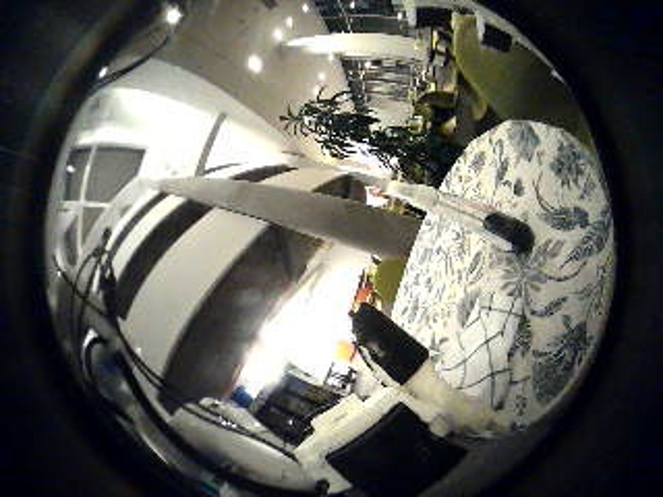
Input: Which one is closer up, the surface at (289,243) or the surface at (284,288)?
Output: surface at (289,243)
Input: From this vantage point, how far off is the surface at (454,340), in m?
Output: 0.23
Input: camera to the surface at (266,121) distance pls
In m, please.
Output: 3.27
